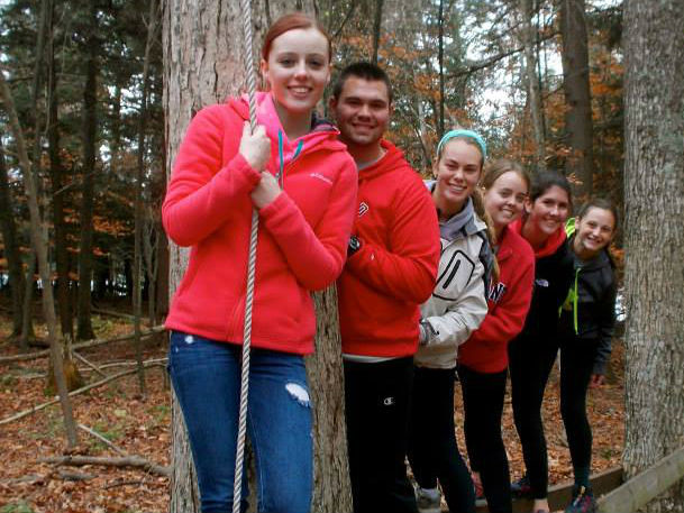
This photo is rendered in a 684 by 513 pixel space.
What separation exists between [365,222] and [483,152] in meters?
0.81

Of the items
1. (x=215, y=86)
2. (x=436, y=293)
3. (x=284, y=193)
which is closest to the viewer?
(x=284, y=193)

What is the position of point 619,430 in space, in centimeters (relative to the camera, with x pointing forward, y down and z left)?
(787, 210, -335)

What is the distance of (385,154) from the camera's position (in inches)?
94.6

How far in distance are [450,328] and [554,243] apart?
1.26m

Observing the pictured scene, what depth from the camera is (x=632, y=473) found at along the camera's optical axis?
4537 mm

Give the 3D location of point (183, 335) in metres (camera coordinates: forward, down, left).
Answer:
(1.73, 0.20, 0.40)

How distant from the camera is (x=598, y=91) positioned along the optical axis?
1309cm

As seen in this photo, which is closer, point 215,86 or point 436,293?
point 215,86

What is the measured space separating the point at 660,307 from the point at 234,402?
12.0ft

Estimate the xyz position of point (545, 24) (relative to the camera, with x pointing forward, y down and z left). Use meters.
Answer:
(11.42, -4.05, -3.54)

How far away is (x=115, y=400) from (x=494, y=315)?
23.6 ft

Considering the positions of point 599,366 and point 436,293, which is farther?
point 599,366

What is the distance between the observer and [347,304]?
90.7 inches

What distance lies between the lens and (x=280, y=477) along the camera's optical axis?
1700 mm

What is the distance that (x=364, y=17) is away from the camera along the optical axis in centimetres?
993

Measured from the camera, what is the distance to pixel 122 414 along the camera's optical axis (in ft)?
26.2

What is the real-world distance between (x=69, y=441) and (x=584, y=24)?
30.3 feet

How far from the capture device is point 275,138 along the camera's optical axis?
179 centimetres

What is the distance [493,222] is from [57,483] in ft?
13.1

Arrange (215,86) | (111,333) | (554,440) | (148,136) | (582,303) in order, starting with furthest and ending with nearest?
(111,333), (148,136), (554,440), (582,303), (215,86)

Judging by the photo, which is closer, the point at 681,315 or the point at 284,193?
the point at 284,193

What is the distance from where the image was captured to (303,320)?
181 cm
